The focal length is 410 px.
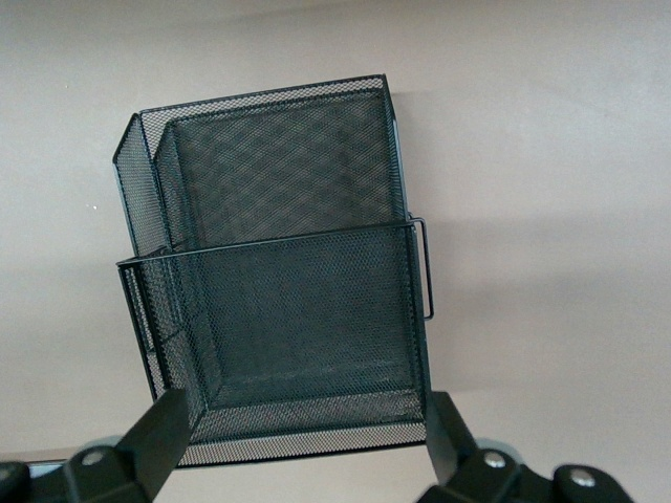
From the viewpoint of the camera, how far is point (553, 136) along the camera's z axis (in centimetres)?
44.8

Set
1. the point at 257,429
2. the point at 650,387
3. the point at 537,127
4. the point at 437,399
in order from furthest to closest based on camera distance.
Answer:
the point at 650,387
the point at 537,127
the point at 257,429
the point at 437,399

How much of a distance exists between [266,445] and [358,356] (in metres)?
0.149

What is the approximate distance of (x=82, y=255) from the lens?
49.4cm

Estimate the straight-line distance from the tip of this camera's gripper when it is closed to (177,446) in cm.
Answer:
5.1

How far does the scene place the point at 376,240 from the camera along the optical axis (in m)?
0.467

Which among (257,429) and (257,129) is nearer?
(257,429)

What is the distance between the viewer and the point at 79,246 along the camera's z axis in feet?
1.616

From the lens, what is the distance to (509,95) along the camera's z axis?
0.442 metres

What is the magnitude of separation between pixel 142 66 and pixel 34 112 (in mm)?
140

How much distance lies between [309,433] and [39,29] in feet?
1.733

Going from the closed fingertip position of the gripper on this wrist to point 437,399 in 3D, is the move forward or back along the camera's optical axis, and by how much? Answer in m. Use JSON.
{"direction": "back", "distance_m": 0.026}

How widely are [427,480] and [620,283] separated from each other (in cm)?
34.8

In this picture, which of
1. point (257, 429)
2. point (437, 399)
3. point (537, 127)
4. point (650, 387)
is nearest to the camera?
point (437, 399)

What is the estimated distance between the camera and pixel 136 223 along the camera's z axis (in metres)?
0.376

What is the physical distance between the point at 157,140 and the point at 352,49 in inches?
9.06

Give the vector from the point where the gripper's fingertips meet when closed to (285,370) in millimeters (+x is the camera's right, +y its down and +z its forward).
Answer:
(-54, 85, 338)

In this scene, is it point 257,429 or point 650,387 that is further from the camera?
point 650,387

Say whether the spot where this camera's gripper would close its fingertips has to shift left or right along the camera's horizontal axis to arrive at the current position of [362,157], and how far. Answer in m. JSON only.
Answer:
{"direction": "right", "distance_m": 0.038}

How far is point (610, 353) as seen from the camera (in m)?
0.493

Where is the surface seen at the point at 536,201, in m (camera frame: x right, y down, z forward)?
(0.227, -0.059, 0.462)

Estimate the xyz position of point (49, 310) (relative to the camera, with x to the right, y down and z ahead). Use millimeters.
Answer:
(-366, 73, 510)

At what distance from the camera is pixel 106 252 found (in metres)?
0.493

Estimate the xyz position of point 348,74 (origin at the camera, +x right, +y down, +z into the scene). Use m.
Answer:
(0.011, -0.196, 0.445)

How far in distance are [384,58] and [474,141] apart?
136 millimetres

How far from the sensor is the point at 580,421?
511 mm
